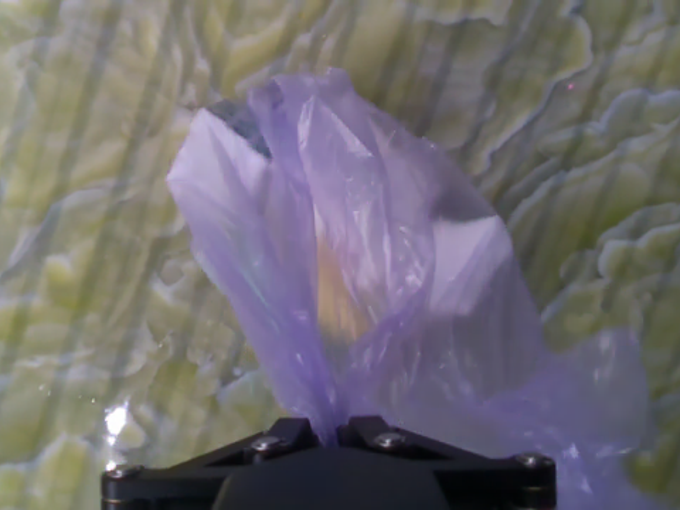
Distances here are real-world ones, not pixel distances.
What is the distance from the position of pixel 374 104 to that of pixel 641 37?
217 mm

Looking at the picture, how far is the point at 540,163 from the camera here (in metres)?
0.511

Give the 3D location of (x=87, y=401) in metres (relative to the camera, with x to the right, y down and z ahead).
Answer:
(-0.198, 0.115, 0.505)

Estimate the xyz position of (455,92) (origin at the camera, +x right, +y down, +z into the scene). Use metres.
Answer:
(0.089, -0.125, 0.493)

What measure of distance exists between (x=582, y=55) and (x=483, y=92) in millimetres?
83

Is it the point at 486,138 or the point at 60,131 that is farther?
the point at 486,138

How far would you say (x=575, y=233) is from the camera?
525mm

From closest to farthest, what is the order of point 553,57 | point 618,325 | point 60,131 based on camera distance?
point 60,131 < point 553,57 < point 618,325

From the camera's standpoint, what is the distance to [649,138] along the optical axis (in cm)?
51.8

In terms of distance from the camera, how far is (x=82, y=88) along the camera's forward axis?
462 mm

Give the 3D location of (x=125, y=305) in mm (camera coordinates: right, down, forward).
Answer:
(-165, 39, 494)

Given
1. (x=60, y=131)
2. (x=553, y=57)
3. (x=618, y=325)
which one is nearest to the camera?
(x=60, y=131)

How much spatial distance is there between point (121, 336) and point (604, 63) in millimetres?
433

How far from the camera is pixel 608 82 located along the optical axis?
0.505 meters

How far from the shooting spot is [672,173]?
20.67 inches

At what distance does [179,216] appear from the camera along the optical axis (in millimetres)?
485

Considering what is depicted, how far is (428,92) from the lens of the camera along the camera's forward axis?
49.1 centimetres

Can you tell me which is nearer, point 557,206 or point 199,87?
point 199,87

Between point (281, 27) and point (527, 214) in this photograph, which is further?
point (527, 214)

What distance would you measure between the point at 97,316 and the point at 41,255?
0.061 meters

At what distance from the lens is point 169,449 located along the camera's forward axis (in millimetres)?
519

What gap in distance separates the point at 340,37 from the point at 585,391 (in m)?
0.350

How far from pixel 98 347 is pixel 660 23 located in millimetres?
506
